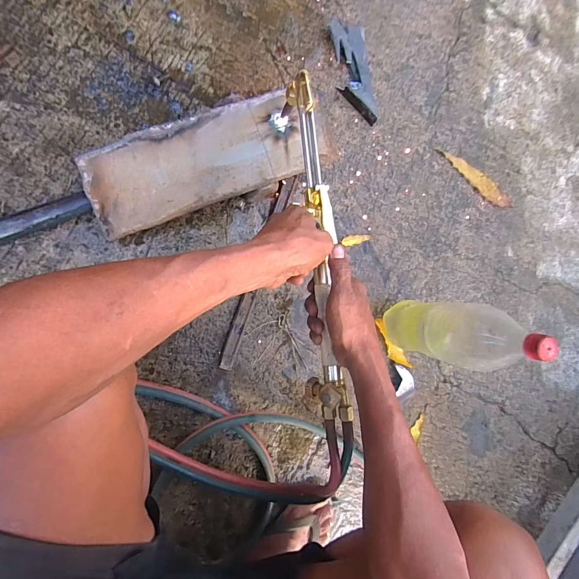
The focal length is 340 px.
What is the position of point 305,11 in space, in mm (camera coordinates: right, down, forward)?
(29, -496, 606)

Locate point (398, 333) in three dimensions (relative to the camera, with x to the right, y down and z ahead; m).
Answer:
(0.191, 0.076, 0.593)

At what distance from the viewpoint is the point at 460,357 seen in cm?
45.7

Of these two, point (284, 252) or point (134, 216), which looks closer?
point (284, 252)

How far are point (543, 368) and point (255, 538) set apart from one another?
2.199 ft

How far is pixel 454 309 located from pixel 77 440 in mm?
461

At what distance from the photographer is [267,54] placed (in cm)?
59.5

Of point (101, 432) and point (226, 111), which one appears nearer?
point (101, 432)

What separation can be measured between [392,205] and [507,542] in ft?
1.709

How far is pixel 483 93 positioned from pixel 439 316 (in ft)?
1.667

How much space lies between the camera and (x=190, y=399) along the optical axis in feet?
1.829

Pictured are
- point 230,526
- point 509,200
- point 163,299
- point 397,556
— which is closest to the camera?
point 163,299

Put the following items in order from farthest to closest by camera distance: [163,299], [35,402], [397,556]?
1. [397,556]
2. [163,299]
3. [35,402]

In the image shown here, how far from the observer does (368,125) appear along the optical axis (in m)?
0.640

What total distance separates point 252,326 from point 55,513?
383mm

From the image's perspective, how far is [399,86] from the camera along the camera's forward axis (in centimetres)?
65.3

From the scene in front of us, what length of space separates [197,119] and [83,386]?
1.434ft

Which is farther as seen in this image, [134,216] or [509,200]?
[509,200]

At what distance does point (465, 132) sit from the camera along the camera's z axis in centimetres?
68.4

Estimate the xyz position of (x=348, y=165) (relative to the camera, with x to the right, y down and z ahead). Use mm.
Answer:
(110, -231, 634)

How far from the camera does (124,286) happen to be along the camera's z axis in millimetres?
226

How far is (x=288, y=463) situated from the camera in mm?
607

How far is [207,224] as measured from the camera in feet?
1.890
